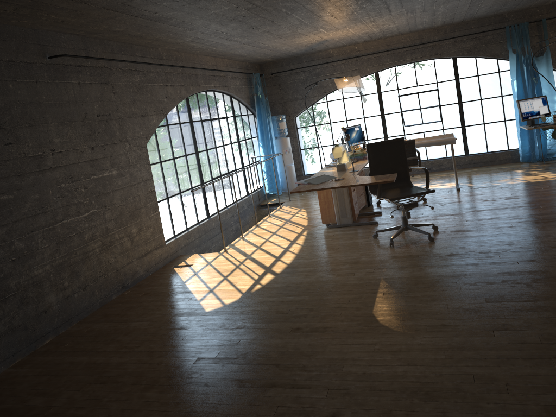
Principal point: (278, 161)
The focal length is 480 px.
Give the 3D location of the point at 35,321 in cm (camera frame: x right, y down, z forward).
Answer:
(-187, 123, 369)

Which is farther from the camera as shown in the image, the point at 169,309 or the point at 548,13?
the point at 548,13

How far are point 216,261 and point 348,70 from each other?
502cm

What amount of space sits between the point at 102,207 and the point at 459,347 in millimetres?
3345

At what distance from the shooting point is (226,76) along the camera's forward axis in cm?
780

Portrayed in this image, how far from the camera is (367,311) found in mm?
3366

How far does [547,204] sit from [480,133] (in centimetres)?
1350

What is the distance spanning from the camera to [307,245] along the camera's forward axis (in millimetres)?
5294

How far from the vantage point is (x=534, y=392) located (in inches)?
87.3

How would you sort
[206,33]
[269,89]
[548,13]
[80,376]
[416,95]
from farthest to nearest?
[416,95]
[269,89]
[548,13]
[206,33]
[80,376]

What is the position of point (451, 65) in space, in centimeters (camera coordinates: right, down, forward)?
(737, -410, 2037)

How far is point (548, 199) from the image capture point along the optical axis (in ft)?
18.1

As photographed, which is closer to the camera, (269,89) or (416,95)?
(269,89)

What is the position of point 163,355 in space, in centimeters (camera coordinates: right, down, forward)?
(-77, 130, 322)

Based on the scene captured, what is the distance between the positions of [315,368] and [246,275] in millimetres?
1934

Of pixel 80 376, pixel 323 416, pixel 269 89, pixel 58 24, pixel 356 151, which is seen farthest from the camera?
pixel 269 89

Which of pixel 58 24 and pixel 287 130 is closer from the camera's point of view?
pixel 58 24

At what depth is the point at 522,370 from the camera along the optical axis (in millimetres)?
2400

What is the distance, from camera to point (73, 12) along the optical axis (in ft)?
12.4

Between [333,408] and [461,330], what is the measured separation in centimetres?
101

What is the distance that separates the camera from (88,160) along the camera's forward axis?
4.48m

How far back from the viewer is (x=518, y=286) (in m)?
3.36

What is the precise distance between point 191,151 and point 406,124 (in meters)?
17.1
